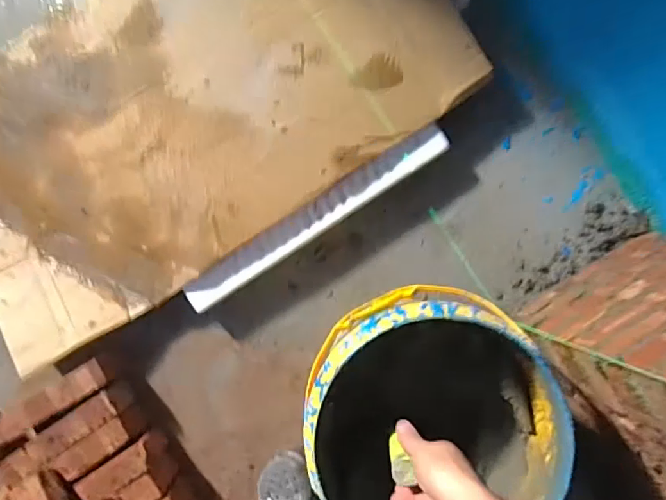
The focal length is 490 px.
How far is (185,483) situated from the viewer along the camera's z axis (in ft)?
2.947

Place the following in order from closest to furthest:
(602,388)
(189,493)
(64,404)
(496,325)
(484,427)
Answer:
1. (496,325)
2. (602,388)
3. (484,427)
4. (64,404)
5. (189,493)

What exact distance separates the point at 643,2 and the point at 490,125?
28.0 centimetres

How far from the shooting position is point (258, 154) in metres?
0.836

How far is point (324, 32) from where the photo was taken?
2.768 ft

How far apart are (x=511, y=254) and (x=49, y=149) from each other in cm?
85.5

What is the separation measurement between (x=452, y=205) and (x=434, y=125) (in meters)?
0.158

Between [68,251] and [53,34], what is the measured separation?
1.255 ft

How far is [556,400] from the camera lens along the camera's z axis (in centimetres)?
59.3

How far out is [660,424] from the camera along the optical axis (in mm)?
552

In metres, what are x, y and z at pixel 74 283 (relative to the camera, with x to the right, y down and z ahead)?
(-0.467, 0.059, 0.878)

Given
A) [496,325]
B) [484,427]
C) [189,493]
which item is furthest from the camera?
[189,493]

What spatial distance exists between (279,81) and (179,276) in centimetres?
37.7

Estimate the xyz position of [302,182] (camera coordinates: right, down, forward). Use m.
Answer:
(-0.053, -0.116, 0.844)

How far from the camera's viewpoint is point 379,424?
72.7 cm

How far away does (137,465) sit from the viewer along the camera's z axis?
0.812 metres

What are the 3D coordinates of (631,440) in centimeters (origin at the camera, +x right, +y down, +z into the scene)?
(39.8, 25.4, 65.8)

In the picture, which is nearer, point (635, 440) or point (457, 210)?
point (635, 440)

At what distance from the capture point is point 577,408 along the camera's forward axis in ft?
2.588

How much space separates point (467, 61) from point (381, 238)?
13.29 inches

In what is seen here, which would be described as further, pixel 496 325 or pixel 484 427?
pixel 484 427

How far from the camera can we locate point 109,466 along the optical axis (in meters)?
0.805
